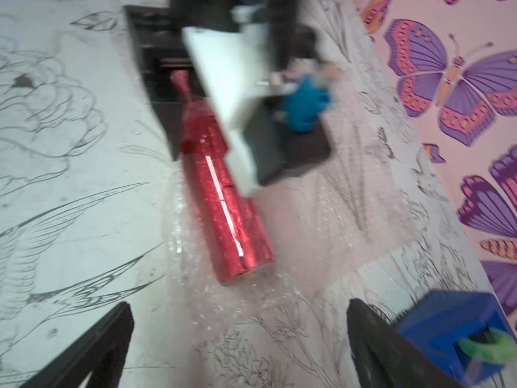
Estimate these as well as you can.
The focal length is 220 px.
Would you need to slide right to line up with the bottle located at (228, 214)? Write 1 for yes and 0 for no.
0

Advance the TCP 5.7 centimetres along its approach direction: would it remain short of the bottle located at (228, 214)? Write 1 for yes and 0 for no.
1

